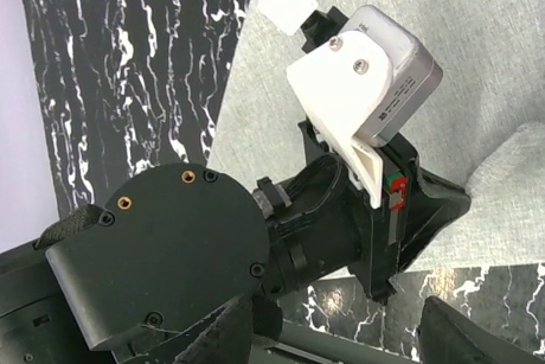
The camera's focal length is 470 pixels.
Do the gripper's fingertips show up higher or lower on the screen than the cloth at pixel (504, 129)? Lower.
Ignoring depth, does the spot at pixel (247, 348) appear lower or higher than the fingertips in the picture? Lower.
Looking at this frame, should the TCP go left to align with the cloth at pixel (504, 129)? No.
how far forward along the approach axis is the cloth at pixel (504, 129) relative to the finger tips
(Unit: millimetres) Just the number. 186
